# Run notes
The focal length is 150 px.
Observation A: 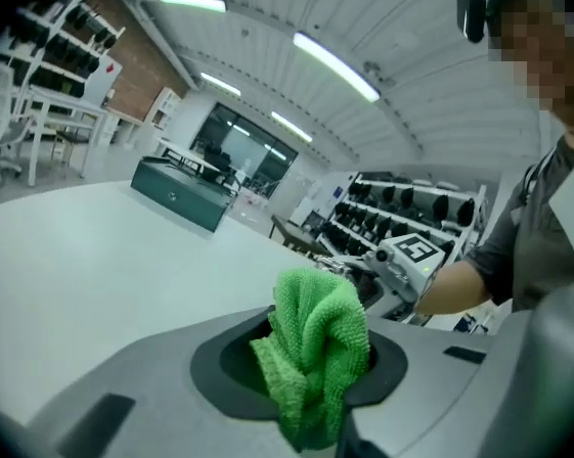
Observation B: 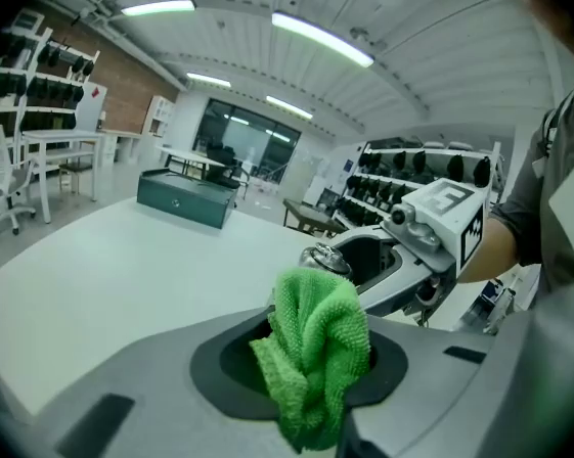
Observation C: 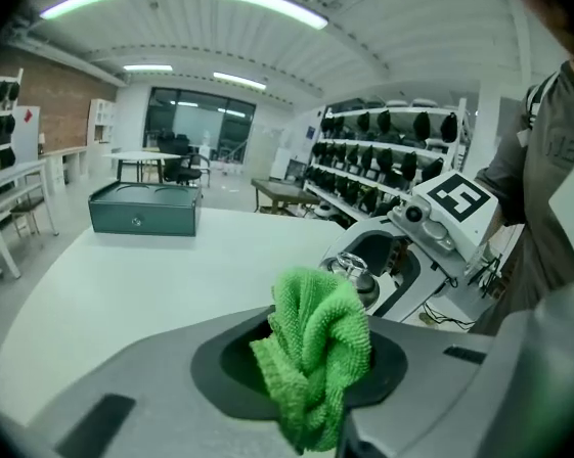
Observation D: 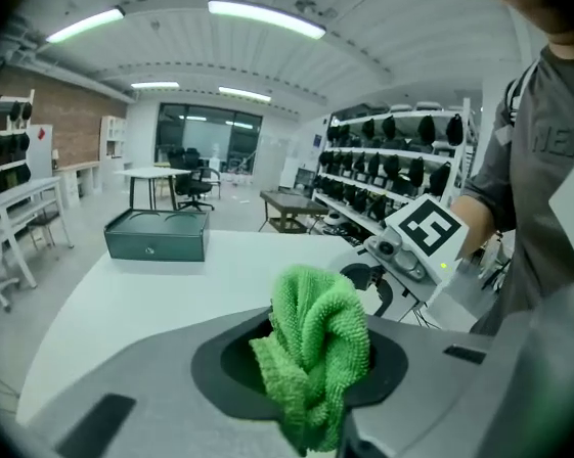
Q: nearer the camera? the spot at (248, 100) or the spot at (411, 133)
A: the spot at (411, 133)
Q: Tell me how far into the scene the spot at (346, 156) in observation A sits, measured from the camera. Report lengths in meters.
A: approx. 3.70 m
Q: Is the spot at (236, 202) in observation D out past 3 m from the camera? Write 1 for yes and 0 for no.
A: 1
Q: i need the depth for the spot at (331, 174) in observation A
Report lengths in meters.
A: approx. 5.35 m
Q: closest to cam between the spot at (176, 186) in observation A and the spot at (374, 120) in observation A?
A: the spot at (176, 186) in observation A
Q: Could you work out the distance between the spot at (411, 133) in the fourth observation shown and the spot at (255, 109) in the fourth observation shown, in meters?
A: approx. 4.68 m
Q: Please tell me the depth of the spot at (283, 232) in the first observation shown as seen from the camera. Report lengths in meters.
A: approx. 1.50 m
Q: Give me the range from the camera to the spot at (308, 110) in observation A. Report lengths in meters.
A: approx. 3.06 m
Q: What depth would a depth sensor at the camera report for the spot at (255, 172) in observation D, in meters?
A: approx. 4.80 m
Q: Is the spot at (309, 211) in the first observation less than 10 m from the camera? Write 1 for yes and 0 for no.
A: 1
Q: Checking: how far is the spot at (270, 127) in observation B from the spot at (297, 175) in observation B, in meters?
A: approx. 1.93 m
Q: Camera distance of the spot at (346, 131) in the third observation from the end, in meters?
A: approx. 3.81 m
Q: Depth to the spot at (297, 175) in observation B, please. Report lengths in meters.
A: approx. 5.02 m
